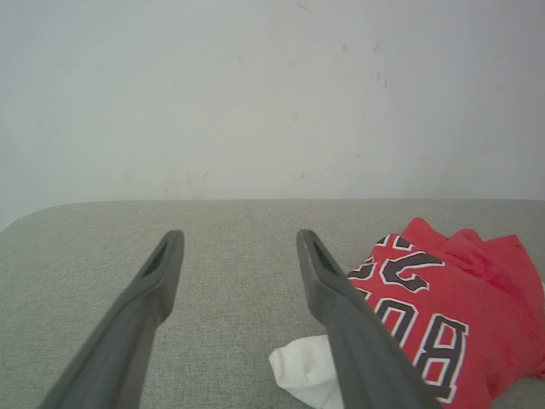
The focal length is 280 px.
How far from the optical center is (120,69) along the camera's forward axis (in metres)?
0.519

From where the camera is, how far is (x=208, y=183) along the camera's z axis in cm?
65.7

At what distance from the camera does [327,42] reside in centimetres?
54.4

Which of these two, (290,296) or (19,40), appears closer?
(290,296)

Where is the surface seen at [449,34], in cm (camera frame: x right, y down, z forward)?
(35.3, -33.7, 56.4)

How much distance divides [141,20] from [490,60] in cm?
70.7

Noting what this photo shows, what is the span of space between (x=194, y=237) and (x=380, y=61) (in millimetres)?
505

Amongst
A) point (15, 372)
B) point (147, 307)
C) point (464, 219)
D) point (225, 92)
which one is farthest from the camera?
point (225, 92)

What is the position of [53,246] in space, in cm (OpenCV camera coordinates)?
(-29.5, 5.7, 35.4)

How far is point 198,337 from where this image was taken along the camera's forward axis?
239 millimetres

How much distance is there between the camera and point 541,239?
16.57 inches

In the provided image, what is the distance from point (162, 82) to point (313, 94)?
0.308 m

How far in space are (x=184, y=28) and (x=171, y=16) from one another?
0.031 m

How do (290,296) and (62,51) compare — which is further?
(62,51)

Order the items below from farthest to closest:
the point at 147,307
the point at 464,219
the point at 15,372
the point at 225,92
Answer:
1. the point at 225,92
2. the point at 464,219
3. the point at 15,372
4. the point at 147,307

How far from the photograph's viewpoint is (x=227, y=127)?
599mm

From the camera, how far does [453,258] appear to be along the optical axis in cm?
29.5

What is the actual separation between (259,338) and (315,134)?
1.588 feet

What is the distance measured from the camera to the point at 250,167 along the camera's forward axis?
0.649 m

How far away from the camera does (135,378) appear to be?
0.061m

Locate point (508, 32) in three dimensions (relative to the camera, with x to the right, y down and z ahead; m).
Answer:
(0.482, -0.351, 0.573)

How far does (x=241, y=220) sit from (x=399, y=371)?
1.207 ft
